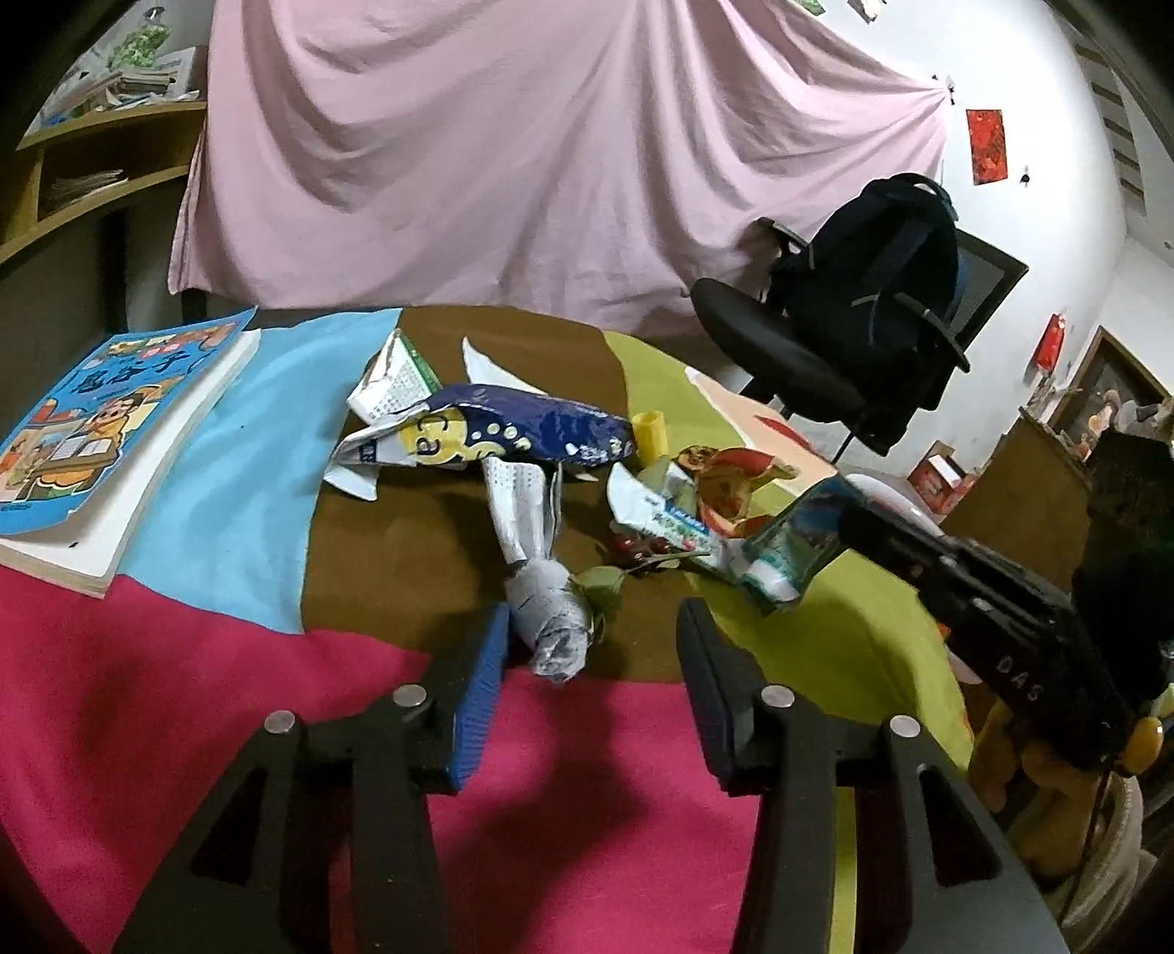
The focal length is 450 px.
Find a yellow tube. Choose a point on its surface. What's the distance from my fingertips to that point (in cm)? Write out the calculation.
Where the fingertips would meet: at (589, 611), depth: about 13.1 cm
Yellow tube: at (650, 434), depth: about 22.0 cm
Ahead = object depth - fingertip depth = 22.0 - 13.1 = 8.9 cm
Right of the fingertips: about 3.0 cm
Down from the fingertips: about -6.5 cm
Distance = sqrt(ahead^2 + right^2 + down^2) = sqrt(8.9^2 + 3.0^2 + (-6.5)^2) = 11.4 cm
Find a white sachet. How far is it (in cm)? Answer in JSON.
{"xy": [661, 518], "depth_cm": 18.1}
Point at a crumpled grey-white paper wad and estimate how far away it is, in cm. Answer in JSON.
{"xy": [551, 610], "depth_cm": 11.3}
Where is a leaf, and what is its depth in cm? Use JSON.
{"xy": [599, 584], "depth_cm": 12.5}
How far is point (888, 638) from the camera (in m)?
0.193
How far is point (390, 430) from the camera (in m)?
0.136
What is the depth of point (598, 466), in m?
0.204
